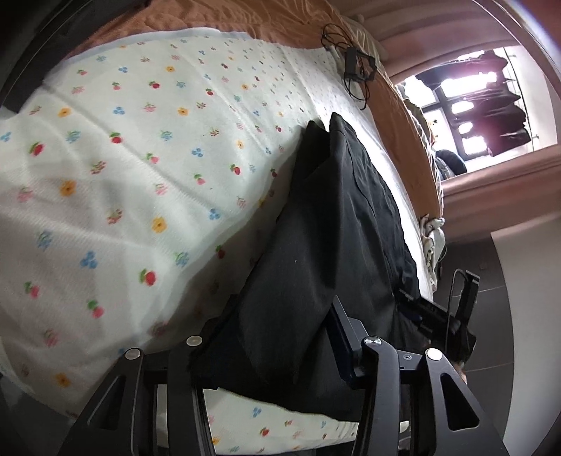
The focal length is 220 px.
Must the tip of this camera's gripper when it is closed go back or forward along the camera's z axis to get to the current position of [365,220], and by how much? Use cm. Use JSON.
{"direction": "forward", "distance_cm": 5.7}

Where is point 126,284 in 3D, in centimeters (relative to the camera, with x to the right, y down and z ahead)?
(-6.1, 1.6, 6.7)

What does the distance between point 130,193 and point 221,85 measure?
0.12 m

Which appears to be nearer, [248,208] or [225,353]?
[225,353]

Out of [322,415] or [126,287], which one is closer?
[126,287]

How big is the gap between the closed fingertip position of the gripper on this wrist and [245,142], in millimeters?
111

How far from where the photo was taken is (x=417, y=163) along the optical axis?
29.83 inches

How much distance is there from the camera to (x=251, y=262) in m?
0.12

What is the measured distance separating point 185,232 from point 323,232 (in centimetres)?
7.9

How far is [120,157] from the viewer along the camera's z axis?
0.233 ft

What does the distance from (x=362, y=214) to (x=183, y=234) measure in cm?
15.3

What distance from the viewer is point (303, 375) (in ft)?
0.33

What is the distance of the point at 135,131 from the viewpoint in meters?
0.08

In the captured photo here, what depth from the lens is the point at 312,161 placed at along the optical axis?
188mm

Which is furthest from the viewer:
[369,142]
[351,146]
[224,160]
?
[369,142]

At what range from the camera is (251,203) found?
132 millimetres

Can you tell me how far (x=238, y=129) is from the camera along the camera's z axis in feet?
0.45

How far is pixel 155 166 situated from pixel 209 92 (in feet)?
0.27

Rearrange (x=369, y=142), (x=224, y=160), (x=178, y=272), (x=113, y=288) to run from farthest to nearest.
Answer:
(x=369, y=142) > (x=224, y=160) > (x=178, y=272) > (x=113, y=288)

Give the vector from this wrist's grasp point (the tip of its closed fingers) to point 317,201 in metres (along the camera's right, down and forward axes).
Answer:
(0.023, -0.062, 0.006)

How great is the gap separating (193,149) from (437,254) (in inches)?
47.62

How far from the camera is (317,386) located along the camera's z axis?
0.339 feet

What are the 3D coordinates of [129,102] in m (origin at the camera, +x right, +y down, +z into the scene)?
(-0.082, -0.076, 0.074)

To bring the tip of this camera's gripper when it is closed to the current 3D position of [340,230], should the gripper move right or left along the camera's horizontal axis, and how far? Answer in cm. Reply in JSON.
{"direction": "right", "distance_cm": 3.6}

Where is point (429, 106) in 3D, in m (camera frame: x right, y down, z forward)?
(1.643, -1.542, 1.599)

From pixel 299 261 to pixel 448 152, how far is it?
2.41 meters

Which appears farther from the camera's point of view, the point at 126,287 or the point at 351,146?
the point at 351,146
